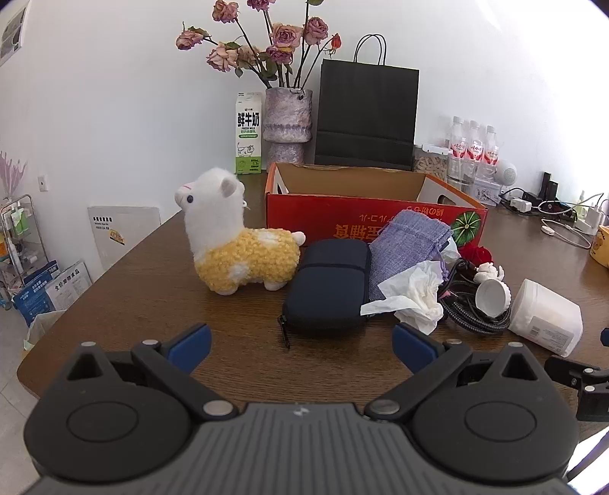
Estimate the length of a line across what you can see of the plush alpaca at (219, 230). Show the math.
Actual size ≈ 13.7 cm
Edge pixels: (175, 192), (284, 285)
Size in the image = sqrt((284 - 175)^2 + (285 - 192)^2) = 143 px
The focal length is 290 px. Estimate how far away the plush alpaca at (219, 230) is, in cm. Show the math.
Depth = focal length * actual size / size in the image = 290 * 13.7 / 143 = 27.8 cm
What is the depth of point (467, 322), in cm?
22.7
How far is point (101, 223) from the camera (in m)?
1.018
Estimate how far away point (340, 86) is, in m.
0.623
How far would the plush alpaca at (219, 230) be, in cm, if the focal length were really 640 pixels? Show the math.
Depth = focal length * actual size / size in the image = 640 * 13.7 / 143 = 61.3 cm
